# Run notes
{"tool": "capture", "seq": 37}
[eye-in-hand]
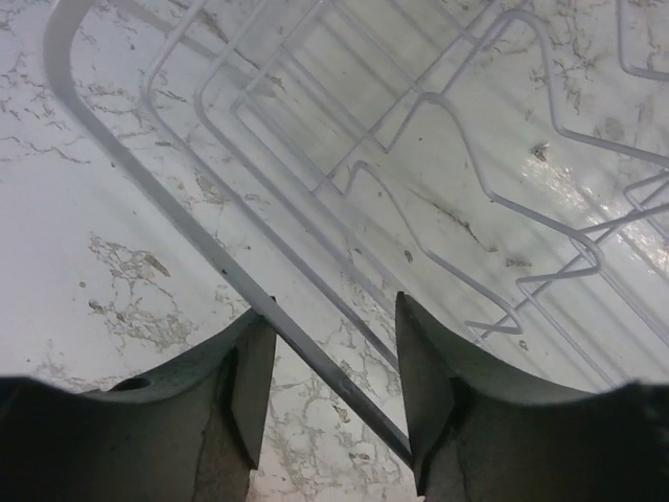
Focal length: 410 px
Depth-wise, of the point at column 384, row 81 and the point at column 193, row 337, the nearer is the point at column 384, row 81.
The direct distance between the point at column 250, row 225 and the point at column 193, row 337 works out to 84mm.
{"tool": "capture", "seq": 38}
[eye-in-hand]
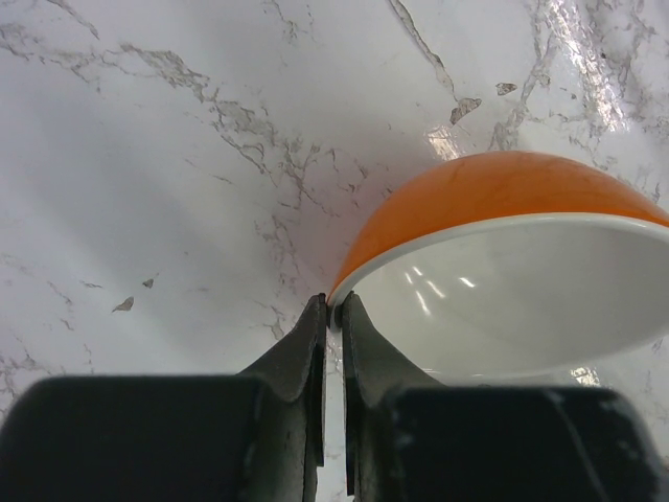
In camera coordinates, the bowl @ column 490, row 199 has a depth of 103mm.
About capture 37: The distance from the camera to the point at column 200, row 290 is 257mm.
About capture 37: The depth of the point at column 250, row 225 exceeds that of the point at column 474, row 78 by 37mm.
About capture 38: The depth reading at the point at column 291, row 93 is 170mm.
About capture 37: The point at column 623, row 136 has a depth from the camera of 196mm.
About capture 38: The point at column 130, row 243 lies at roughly 175mm from the camera.
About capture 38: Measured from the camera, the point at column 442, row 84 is 177mm away.
